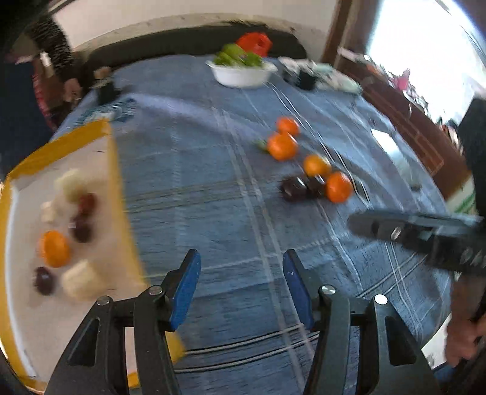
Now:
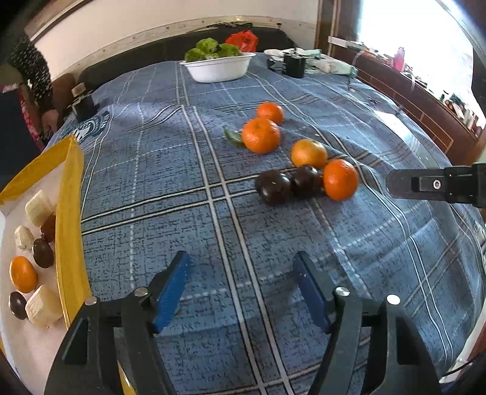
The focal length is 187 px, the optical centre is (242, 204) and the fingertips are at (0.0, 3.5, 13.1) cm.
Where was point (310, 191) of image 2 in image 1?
[317, 194]
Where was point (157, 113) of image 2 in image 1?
[187, 111]
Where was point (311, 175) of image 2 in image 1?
[319, 183]
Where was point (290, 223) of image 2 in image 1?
[302, 215]
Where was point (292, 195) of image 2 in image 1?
[306, 196]
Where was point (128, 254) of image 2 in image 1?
[178, 231]
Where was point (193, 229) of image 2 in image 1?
[233, 213]
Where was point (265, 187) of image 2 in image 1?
[287, 189]
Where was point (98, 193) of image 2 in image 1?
[139, 177]
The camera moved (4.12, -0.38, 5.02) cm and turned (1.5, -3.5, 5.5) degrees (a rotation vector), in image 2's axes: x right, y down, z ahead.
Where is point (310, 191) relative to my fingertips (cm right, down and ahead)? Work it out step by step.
In image 1: (317, 194)
Lens distortion: too large to triangulate
Depth ≈ 14.3 cm
Right of the camera ≈ 5.5 cm
Down from the camera ≈ -1.0 cm
Offset = (right, down, depth) − fingertips = (5.5, -1.0, 14.3) − (0.0, 3.5, 13.1) = (5.5, -4.5, 1.2) cm
If I closed now, would that point be between the fingertips? no
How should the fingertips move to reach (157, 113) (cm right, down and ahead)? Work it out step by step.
In image 1: (187, 111)
Lens distortion: too large to triangulate
Depth ≈ 23.1 cm
Right of the camera ≈ -12.5 cm
Down from the camera ≈ -13.3 cm
Offset = (right, down, depth) − fingertips = (-12.5, -13.3, 23.1) − (0.0, 3.5, 13.1) = (-12.5, -16.8, 10.0) cm
If I closed now, would that point be between the fingertips? no
